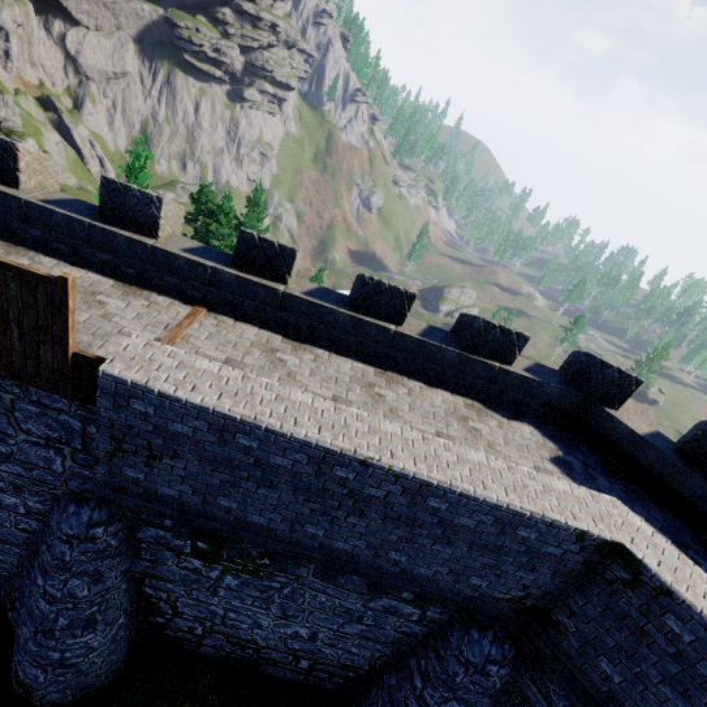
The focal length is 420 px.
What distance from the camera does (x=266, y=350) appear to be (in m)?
9.02

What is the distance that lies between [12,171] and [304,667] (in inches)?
528

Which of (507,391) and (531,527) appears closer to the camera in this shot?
(531,527)

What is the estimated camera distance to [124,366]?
5782mm

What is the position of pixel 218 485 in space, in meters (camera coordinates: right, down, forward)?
(-2.16, 2.09, 6.66)

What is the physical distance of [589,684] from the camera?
729 cm

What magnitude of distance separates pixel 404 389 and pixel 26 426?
7.27 metres

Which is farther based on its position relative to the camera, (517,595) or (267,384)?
(517,595)

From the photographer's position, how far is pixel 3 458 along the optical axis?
7478 millimetres

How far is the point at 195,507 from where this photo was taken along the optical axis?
7.00 m

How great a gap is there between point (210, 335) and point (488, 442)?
6.44 m

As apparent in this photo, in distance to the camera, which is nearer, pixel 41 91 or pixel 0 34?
pixel 0 34

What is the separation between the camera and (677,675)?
250 inches

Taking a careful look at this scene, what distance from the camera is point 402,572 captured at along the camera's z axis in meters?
7.48

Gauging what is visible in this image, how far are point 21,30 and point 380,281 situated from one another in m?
83.1

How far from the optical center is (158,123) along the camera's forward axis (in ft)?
237

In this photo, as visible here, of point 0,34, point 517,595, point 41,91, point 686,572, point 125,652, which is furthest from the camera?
point 41,91

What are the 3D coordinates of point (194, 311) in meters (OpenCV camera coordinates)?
(-3.52, -0.93, 9.12)

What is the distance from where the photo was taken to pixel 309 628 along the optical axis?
32.1 ft

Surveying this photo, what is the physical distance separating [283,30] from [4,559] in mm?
95200

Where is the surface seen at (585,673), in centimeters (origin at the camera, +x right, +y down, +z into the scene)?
(391, 541, 733)

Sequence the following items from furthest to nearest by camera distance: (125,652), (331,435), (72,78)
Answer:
1. (72,78)
2. (125,652)
3. (331,435)

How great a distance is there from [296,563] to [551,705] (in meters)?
5.64
